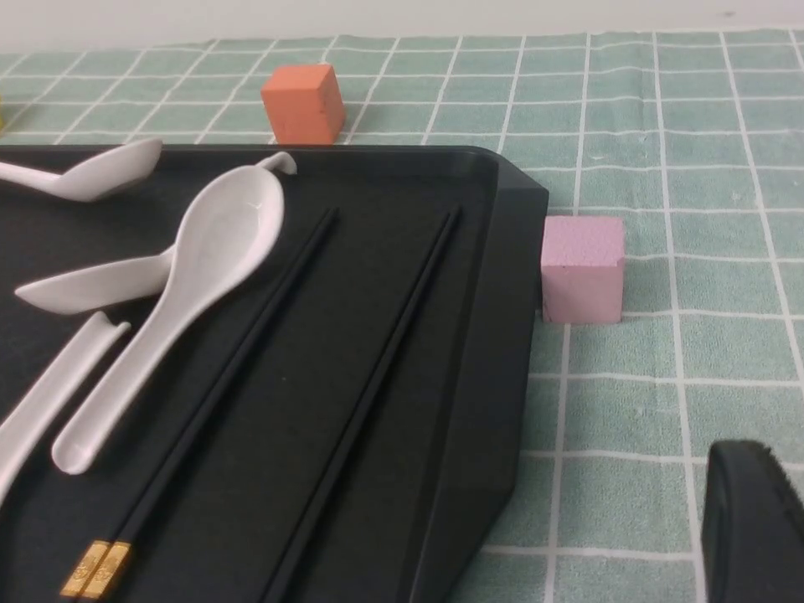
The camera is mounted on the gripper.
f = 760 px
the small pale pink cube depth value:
31.3 cm.
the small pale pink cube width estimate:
3.4 cm.
